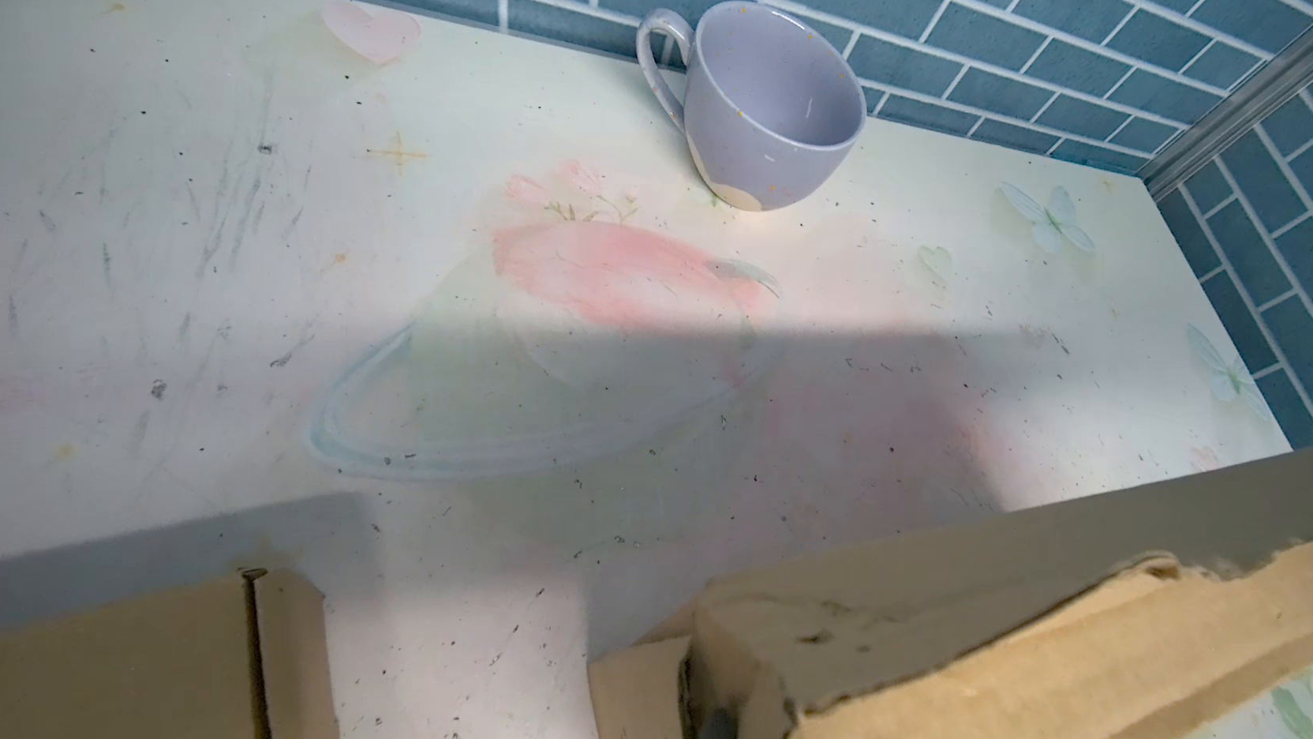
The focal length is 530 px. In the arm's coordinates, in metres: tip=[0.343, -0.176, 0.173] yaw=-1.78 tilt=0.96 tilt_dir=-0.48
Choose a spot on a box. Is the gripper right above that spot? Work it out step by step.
Box: pixel (166, 723)
Going straight down, the gripper lands at: (727, 731)
Gap right in the picture ≈ -0.129 m
Gap up in the picture ≈ 0.000 m
Picture right, in the arm's axes = (cos(yaw), sin(yaw)) = (cos(-1.78), sin(-1.78)) = (-0.208, -0.978)
Picture up, in the arm's axes = (-sin(yaw), cos(yaw)) = (0.978, -0.208)
Move = gap right × picture right + gap up × picture up = -0.129 × (-0.208, -0.978) + 0.000 × (0.978, -0.208) = (0.027, 0.126) m
Goal = tip + move = (0.343, -0.176) + (0.027, 0.126) = (0.370, -0.050) m
Length of the move = √(0.027² + 0.126²) = 0.129 m
Lined up (within 0.02 m)? 0.129 ≥ 0.02, so no
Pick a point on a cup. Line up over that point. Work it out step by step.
Cup: pixel (771, 95)
Going straight down, the gripper lands at: (727, 731)
Gap right in the picture ≈ 0.087 m
Gap up in the picture ≈ 0.380 m
Picture right, in the arm's axes = (cos(yaw), sin(yaw)) = (cos(-1.78), sin(-1.78)) = (-0.208, -0.978)
Picture up, in the arm's axes = (-sin(yaw), cos(yaw)) = (0.978, -0.208)
Move = gap right × picture right + gap up × picture up = 0.087 × (-0.208, -0.978) + 0.380 × (0.978, -0.208) = (0.354, -0.164) m
Goal = tip + move = (0.343, -0.176) + (0.354, -0.164) = (0.697, -0.340) m
Length of the move = √(0.354² + (-0.164)²) = 0.390 m
Lined up before the move (within 0.02 m)? 0.390 ≥ 0.02, so no
